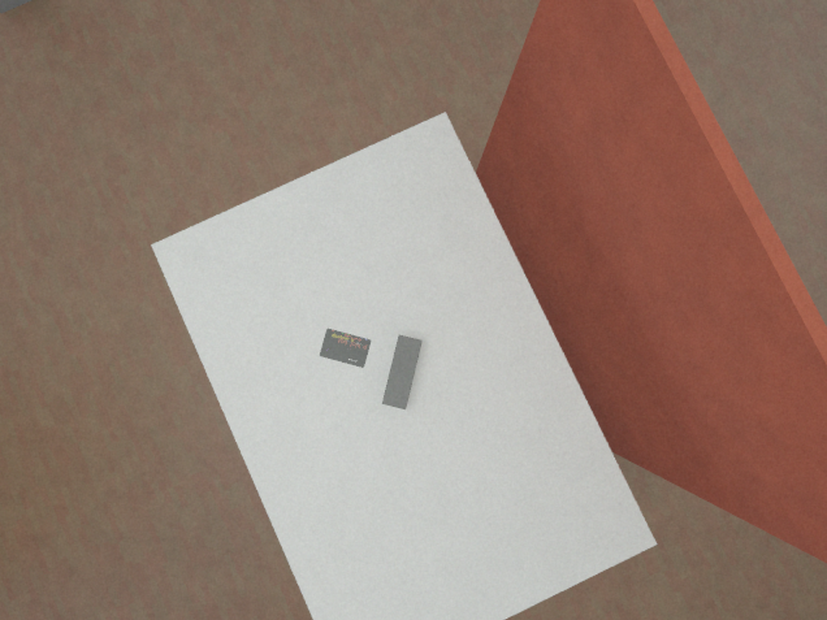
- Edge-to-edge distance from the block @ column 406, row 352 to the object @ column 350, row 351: 4.7 centimeters
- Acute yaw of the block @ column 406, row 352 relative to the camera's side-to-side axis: 76°
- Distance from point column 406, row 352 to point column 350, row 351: 10.9 centimeters
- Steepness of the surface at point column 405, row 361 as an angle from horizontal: 0°
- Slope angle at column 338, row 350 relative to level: 0°
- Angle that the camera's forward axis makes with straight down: 5°
